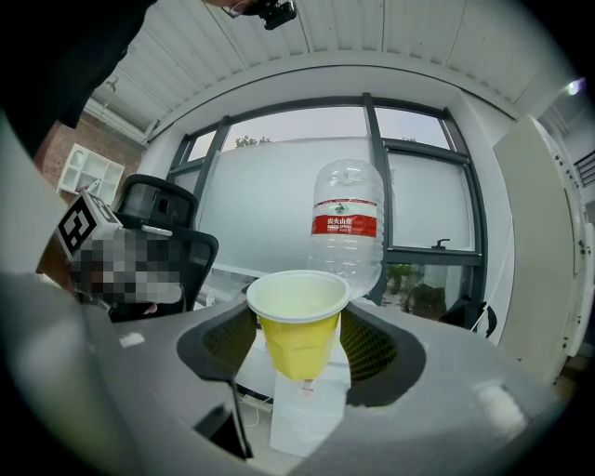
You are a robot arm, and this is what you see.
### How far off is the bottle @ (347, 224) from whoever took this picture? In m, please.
0.345 metres

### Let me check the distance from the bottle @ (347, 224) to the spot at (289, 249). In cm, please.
68.3 centimetres

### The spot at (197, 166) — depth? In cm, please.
135.9 centimetres

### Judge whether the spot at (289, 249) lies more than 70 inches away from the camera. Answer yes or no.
no

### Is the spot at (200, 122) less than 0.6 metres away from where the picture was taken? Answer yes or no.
no

